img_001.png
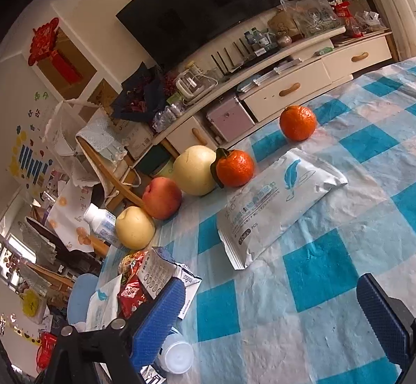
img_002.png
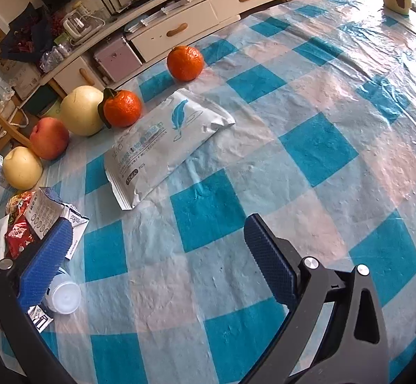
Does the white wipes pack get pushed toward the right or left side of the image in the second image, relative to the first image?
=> left
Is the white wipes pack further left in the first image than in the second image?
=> no
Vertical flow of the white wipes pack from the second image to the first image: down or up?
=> down
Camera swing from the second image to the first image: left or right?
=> left
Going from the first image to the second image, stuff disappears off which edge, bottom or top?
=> top
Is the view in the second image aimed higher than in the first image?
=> no
